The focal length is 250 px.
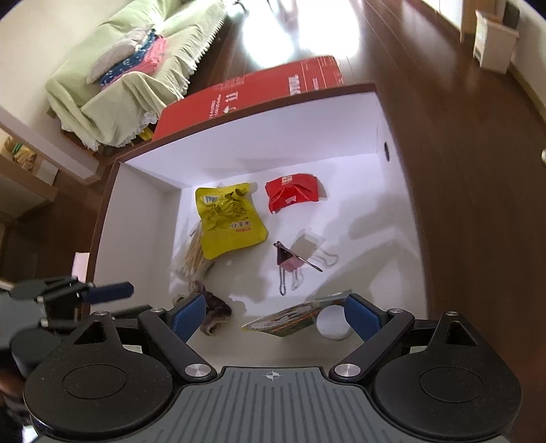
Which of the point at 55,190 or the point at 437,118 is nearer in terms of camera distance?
the point at 437,118

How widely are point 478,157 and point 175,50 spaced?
1.87 metres

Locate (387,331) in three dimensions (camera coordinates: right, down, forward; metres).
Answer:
(0.039, 0.032, 0.075)

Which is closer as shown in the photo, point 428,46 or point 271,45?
point 428,46

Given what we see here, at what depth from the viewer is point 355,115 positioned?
0.23 m

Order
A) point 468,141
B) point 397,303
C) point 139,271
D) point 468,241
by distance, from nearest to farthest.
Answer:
point 397,303
point 139,271
point 468,241
point 468,141

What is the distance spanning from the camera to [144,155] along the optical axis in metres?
0.30

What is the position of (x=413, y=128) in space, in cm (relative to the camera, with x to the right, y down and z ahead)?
(67.9, -51.6, 102.1)

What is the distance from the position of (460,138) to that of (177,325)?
1362 millimetres

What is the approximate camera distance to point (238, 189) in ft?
1.06

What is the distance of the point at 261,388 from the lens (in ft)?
0.17

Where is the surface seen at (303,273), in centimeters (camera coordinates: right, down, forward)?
(3.5, 4.1, 27.9)

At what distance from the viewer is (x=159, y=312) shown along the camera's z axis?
9.1cm

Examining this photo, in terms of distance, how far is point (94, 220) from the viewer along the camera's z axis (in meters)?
1.55

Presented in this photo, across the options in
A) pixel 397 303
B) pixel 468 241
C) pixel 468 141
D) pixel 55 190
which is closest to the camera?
pixel 397 303

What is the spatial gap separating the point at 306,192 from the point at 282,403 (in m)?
0.26

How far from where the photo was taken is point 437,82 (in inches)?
41.61

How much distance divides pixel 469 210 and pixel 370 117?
0.93 metres

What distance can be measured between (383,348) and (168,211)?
0.38 metres

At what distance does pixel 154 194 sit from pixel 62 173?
9.606 ft

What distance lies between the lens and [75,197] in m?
1.80

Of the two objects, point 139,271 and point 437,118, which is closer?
point 139,271

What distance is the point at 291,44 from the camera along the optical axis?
1.55m
